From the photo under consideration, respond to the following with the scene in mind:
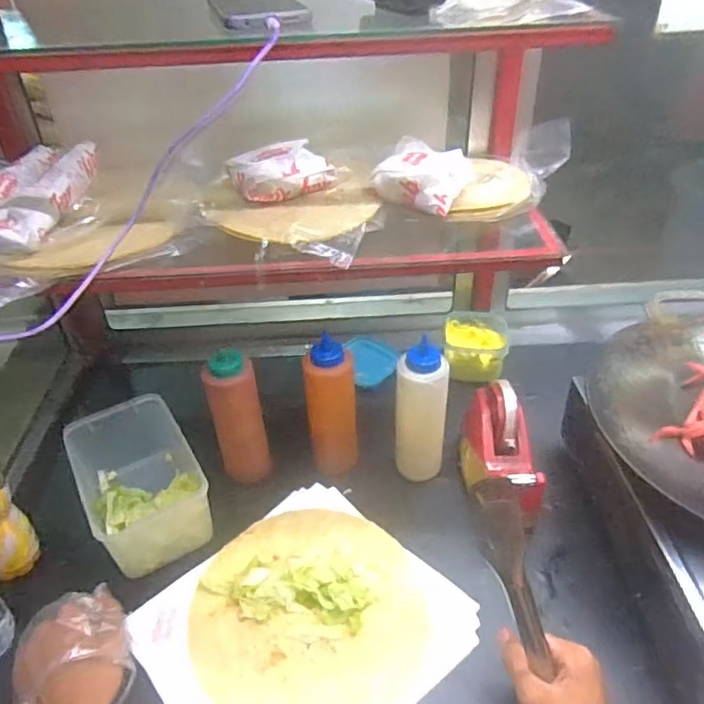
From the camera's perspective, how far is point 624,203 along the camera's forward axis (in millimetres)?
1569

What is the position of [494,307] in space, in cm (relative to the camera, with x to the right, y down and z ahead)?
(23.6, -7.3, 96.8)

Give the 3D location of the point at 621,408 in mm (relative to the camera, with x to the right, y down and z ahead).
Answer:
(287, 61, 625)

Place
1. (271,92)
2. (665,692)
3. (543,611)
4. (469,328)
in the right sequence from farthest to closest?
(469,328) → (271,92) → (543,611) → (665,692)

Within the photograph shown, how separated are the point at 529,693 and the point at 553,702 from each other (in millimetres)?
19

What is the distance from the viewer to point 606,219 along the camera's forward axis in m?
1.62

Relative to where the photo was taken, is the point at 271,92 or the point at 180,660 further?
the point at 271,92

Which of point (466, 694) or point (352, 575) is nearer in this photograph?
point (466, 694)

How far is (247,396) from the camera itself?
70.7cm

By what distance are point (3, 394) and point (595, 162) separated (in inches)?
58.81

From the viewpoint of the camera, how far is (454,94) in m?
0.79

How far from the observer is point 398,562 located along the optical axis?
650 mm

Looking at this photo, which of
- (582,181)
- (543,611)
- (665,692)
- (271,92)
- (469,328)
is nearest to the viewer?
(665,692)

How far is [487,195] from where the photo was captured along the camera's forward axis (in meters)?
0.71

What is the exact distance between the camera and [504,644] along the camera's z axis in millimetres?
526

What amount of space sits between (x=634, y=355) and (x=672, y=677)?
1.094 feet

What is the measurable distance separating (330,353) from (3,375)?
48.3 cm

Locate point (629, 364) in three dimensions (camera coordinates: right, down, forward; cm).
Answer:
(32.2, 1.4, 67.9)

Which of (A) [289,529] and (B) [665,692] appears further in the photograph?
(A) [289,529]

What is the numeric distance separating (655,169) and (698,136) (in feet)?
0.41

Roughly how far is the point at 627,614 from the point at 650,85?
1.29 metres

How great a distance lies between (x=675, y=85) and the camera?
135.8 cm

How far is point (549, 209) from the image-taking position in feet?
5.61
